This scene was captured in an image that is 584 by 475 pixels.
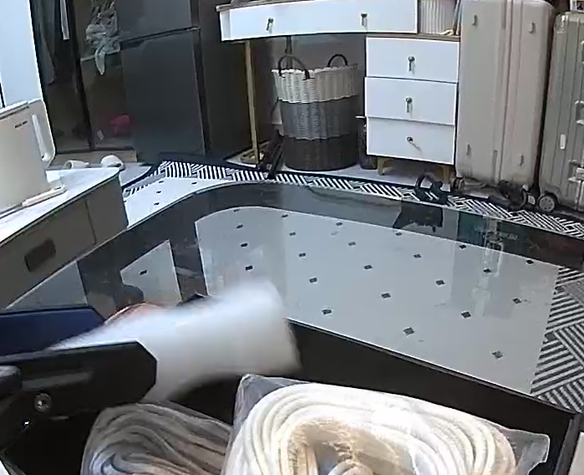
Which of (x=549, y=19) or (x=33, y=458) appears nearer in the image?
(x=33, y=458)

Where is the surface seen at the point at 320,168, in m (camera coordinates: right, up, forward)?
(0.112, 0.290, 2.134)

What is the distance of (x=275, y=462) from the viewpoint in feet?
0.359

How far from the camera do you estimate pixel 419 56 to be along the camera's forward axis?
5.754 ft

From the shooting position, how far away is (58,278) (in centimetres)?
46.0

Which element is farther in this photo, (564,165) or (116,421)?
(564,165)

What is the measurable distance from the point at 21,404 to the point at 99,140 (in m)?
2.968

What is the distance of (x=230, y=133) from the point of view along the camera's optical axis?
2.387 meters

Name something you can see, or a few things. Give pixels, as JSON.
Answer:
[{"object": "black bin", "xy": [560, 448]}]

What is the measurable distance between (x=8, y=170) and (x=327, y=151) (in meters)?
1.340

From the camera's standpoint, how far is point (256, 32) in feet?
6.636

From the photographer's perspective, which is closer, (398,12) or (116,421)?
(116,421)

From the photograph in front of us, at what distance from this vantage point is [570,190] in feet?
5.253

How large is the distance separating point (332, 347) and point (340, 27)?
1.856 meters

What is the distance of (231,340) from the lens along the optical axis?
165 mm

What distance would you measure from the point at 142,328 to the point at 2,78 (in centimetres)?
356.7

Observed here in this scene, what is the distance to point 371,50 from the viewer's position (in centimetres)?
183.4

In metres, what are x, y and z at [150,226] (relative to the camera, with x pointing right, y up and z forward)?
(-0.157, 0.019, 0.562)
